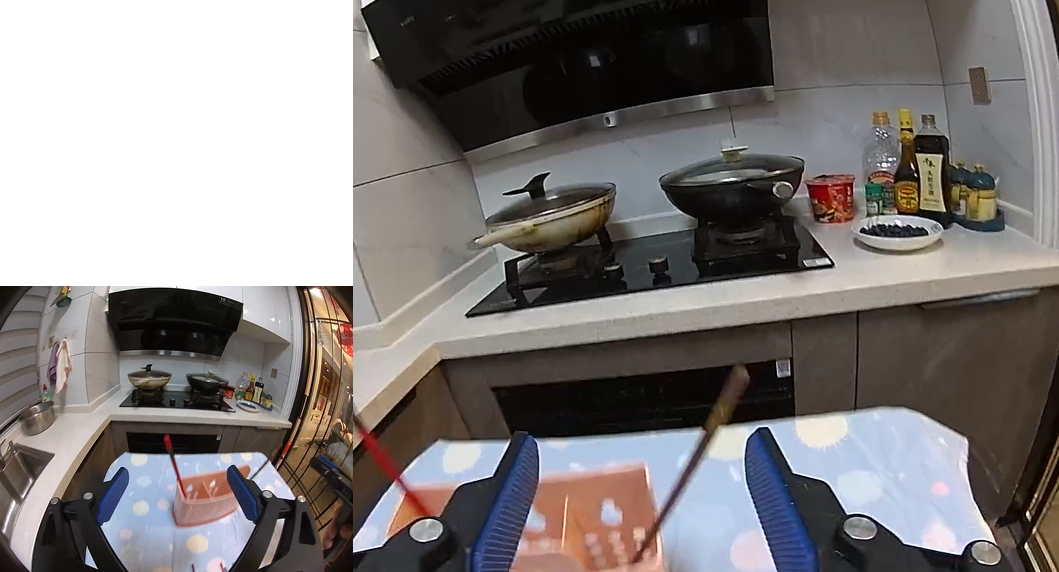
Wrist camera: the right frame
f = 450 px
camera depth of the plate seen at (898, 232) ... 0.892 m.
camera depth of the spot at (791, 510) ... 0.082 m.
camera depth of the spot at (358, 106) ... 0.734 m.
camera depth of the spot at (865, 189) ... 1.096 m.
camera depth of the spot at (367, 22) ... 0.702 m.
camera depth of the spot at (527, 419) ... 0.848 m.
